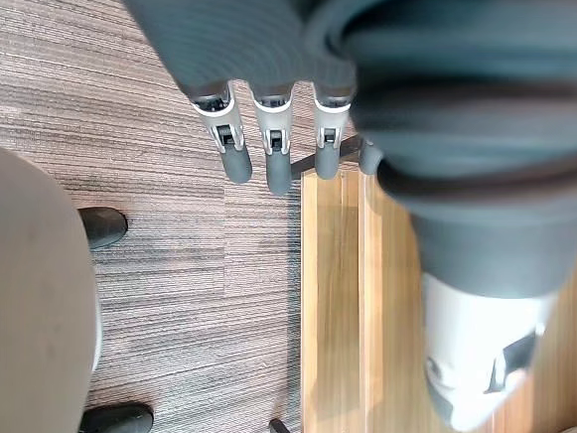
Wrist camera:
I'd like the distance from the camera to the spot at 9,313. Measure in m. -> Approx. 0.121 m.
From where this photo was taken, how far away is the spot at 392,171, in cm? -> Approx. 6.4 cm.
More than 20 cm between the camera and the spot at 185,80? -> Nope.
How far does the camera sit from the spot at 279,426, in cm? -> Approx. 59.7 cm.
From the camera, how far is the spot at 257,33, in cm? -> Approx. 6.7 cm.
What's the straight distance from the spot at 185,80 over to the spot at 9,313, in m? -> Approx. 0.119 m.
